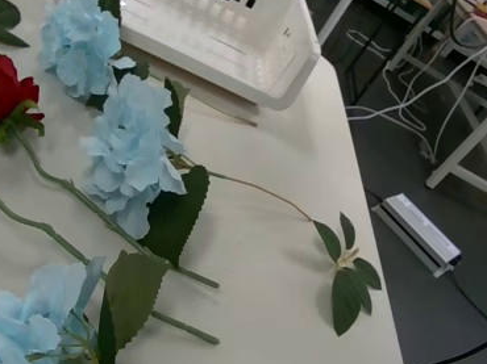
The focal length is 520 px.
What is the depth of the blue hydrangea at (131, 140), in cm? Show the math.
Actual size ≈ 14.6 cm
Edge pixels: (125, 76), (140, 237)
Apparent size = √((140 - 125)² + (237 - 76)²) = 162 px
Distance = focal length · actual size / apparent size = 520 · 14.6 / 162 = 46.9 cm
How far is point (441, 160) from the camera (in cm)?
296.5
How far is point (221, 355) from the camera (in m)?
0.416
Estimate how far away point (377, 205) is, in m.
2.322
